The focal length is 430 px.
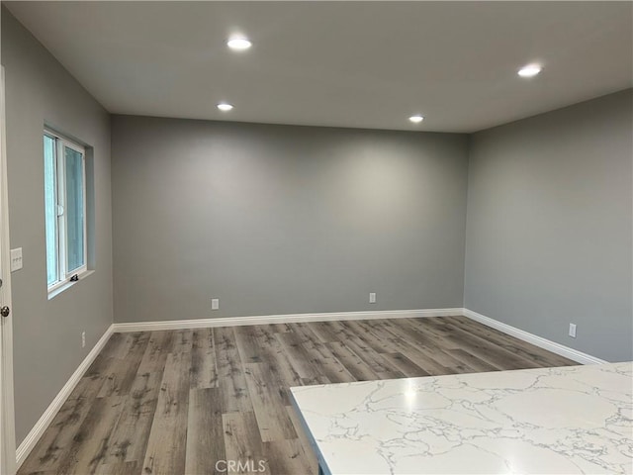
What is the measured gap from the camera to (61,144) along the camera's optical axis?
3.24m

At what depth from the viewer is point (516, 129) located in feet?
15.4

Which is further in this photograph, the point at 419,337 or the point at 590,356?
the point at 419,337

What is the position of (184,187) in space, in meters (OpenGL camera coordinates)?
(-1.49, 0.56, -4.79)

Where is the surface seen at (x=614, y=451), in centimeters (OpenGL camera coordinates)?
(65, -47, -93)

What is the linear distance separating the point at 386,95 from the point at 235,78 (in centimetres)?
130

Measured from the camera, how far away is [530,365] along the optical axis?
12.5 ft

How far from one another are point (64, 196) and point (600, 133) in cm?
446

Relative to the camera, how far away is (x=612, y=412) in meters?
1.11

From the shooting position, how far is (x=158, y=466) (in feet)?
7.52

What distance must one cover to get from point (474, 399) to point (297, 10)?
1.92 m

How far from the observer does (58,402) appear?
2887 mm

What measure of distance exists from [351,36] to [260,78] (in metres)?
1.02

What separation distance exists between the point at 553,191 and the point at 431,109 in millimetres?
1450

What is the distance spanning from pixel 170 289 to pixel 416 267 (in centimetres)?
305

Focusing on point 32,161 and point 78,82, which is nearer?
point 32,161

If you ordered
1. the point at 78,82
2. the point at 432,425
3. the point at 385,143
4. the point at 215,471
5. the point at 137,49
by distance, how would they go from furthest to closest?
the point at 385,143, the point at 78,82, the point at 137,49, the point at 215,471, the point at 432,425

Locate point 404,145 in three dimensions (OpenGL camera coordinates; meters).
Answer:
(1.10, 1.15, -5.38)

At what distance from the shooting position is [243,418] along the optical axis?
9.26ft

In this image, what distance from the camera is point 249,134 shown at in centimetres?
492

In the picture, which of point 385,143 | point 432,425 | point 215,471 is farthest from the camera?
point 385,143

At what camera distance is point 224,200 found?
4902 millimetres

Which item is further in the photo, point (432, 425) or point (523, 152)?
point (523, 152)
